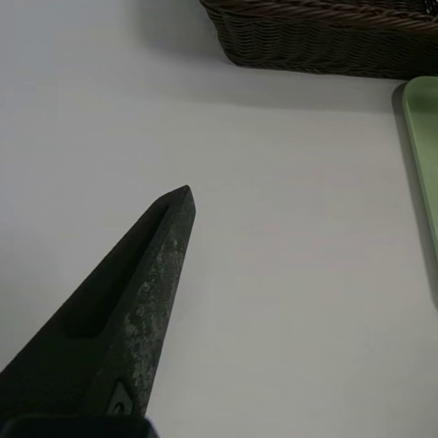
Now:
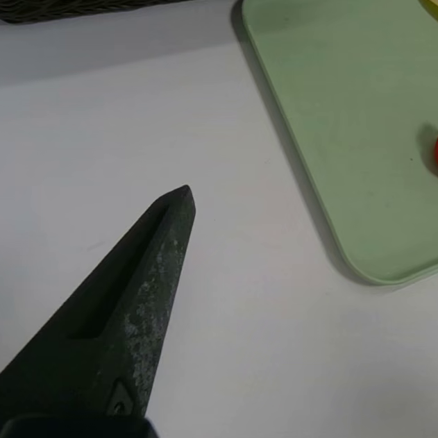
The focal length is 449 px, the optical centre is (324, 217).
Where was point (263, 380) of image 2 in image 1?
[360, 382]
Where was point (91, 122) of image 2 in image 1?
[274, 144]
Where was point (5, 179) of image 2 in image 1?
[204, 168]
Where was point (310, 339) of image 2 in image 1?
[406, 361]
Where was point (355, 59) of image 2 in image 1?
out of view
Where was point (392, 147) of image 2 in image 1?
out of view
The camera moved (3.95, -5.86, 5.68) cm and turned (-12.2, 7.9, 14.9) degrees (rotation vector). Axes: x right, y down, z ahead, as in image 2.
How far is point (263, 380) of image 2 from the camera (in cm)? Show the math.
Same point in image 1: (360, 382)
Lens distortion: small
Corrected for the turn = (360, 382) rotated by (12.2, -7.9, -14.9) degrees = (325, 274)
Parallax in y = 274 - 380 = -106 px
Pixels from centre = 274 - 217 = 57 px
Depth = (focal length · move down - pixels from centre · move ahead) / parallax = (449 · (-5.86) - 57 · 5.68) / (-106) = (-2631.14 - 323.76) / (-106) = -2954.9 / (-106) = 27.9 cm
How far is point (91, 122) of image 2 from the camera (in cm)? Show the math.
Same point in image 1: (274, 144)
Lens distortion: small
Corrected for the turn = (274, 144) rotated by (12.2, -7.9, -14.9) degrees = (174, 64)
Parallax in x = 174 - 91 = 83 px
Pixels from centre = 174 - 324 = -150 px
Depth = (focal length · move right - pixels from centre · move ahead) / parallax = (449 · 3.95 - (-150) · 5.68) / 83 = (1773.55 - (-852)) / 83 = 2625.55 / 83 = 31.6 cm
